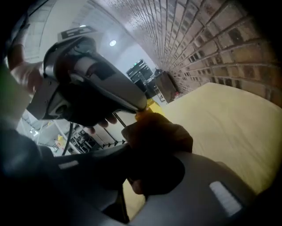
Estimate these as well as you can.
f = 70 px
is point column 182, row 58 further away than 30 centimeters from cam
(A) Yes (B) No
(A) Yes
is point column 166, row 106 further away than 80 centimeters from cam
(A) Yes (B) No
(B) No
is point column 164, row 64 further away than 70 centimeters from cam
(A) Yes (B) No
(A) Yes
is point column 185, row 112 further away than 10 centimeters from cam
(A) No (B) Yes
(B) Yes
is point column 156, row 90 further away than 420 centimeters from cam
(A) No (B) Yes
(A) No
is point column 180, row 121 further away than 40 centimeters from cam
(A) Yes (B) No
(B) No
